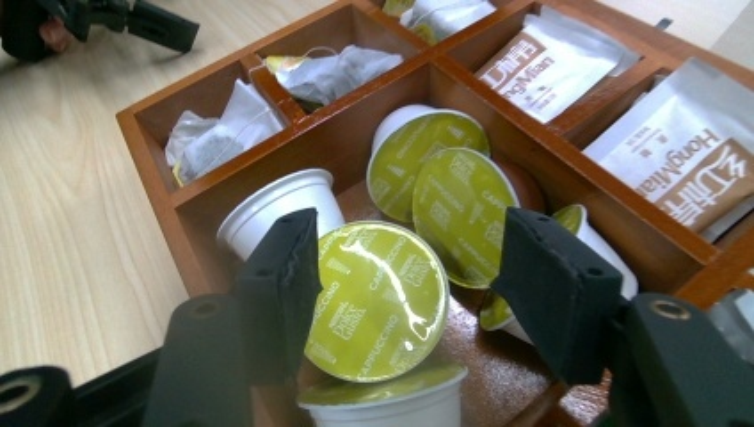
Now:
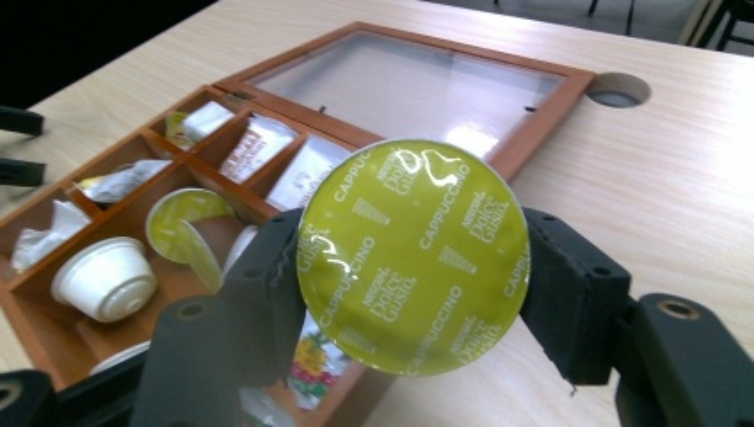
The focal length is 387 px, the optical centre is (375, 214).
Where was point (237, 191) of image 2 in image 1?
[539, 132]
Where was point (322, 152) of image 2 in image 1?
[699, 101]
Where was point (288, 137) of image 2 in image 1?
[610, 61]
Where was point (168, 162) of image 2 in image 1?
[394, 58]
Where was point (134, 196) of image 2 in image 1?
[350, 100]
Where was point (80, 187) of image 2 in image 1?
[270, 67]
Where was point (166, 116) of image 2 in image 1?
out of view
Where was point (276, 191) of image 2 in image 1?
[597, 149]
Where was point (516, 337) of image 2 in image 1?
out of view
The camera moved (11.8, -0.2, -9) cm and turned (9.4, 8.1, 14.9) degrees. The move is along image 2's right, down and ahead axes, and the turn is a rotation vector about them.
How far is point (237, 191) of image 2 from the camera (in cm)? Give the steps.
Same point in image 1: (539, 132)
Lens distortion: small
Without the rotation = (539, 132) rotated by (-9.4, -8.1, -14.9) degrees = (458, 169)
Disparity in x = 458 − 237 = 221 px
Pixels from centre = 458 − 375 = 83 px
Depth = (focal length × move right − pixels from centre × move ahead) ÷ disparity = (387 × 11.8 − 83 × (-9)) ÷ 221 = (4566.6 − (-747)) ÷ 221 = 5313.6 ÷ 221 = 24.0 cm
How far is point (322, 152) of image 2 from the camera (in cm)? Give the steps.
Same point in image 1: (699, 101)
Lens distortion: small
Without the rotation = (699, 101) rotated by (-9.4, -8.1, -14.9) degrees = (578, 112)
Disparity in x = 578 − 322 = 256 px
Pixels from centre = 578 − 375 = 203 px
Depth = (focal length × move right − pixels from centre × move ahead) ÷ disparity = (387 × 11.8 − 203 × (-9)) ÷ 256 = (4566.6 − (-1827)) ÷ 256 = 6393.6 ÷ 256 = 25.0 cm
